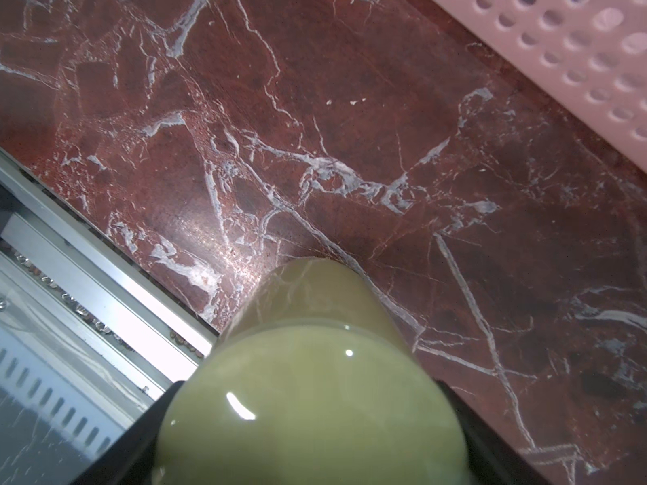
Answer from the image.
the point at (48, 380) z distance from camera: 0.191 m
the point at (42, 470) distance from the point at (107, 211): 0.192 m
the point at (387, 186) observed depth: 0.177 m
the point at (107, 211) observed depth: 0.184 m
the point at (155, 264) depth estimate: 0.186 m
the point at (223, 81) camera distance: 0.175 m
